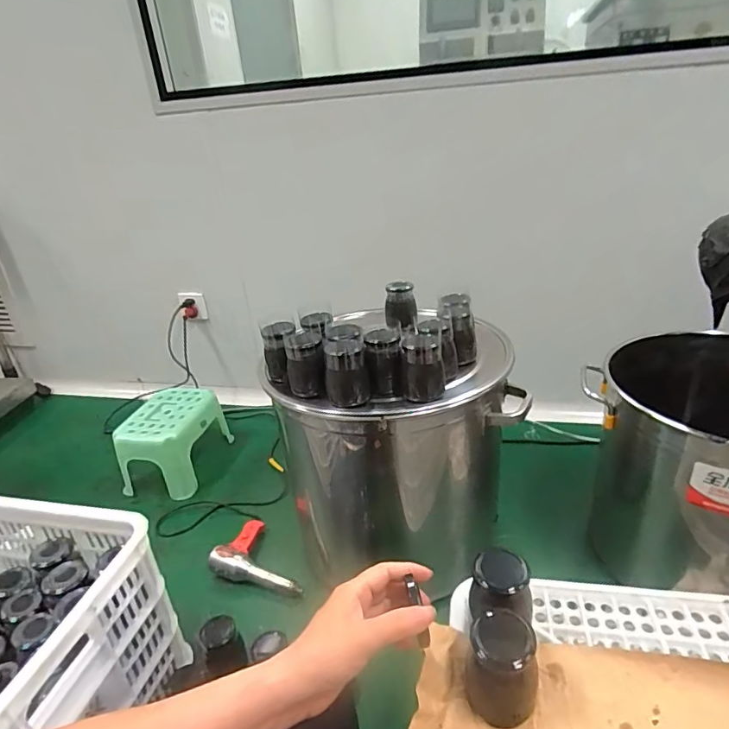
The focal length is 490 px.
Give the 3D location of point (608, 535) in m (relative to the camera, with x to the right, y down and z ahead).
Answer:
(0.516, 0.362, 1.014)

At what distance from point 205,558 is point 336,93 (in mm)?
1130

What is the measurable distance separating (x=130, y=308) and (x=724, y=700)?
1.73m

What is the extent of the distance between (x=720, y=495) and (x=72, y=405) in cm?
185.9

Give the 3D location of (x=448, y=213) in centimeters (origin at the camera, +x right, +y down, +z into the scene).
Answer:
(25.5, -45.5, 146.8)

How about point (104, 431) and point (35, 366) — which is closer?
point (104, 431)

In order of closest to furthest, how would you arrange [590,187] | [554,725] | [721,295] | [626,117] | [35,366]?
[554,725] < [721,295] < [626,117] < [590,187] < [35,366]

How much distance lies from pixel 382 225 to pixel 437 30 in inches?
46.20

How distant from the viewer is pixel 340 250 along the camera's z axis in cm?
150.9

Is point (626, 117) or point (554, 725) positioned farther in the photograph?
point (626, 117)

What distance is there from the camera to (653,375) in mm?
1080

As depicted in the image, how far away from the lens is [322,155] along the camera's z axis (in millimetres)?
1340

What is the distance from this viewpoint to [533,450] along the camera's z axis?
4.345 ft

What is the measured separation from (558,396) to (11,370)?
6.178 ft

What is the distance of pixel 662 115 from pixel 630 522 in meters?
0.99

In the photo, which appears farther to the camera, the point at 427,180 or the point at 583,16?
the point at 583,16

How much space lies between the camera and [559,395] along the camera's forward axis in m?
1.43

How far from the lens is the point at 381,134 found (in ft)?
4.18

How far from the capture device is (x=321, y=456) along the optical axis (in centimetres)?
117.2

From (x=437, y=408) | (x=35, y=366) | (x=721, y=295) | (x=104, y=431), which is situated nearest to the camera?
(x=437, y=408)

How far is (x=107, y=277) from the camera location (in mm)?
1669

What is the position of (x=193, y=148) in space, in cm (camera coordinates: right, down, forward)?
(-47.3, -59.6, 136.9)

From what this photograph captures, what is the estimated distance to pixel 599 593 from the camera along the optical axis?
57.2 centimetres
